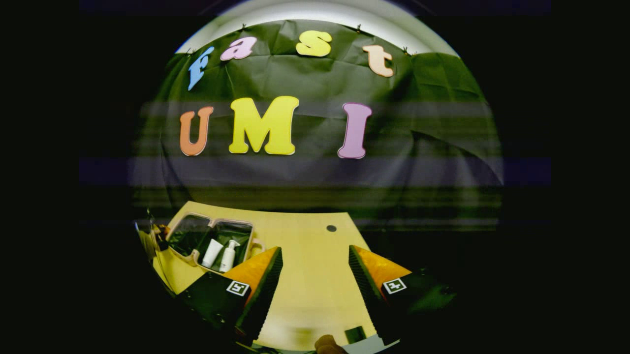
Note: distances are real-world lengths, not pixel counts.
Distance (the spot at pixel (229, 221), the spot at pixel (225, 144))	44.5 cm
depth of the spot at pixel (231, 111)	65.5 cm
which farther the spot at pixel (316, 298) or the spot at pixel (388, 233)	the spot at pixel (388, 233)
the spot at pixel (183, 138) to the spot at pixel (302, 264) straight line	96.8 cm
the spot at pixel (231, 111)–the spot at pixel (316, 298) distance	99.8 cm
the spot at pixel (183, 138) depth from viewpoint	64.4 cm
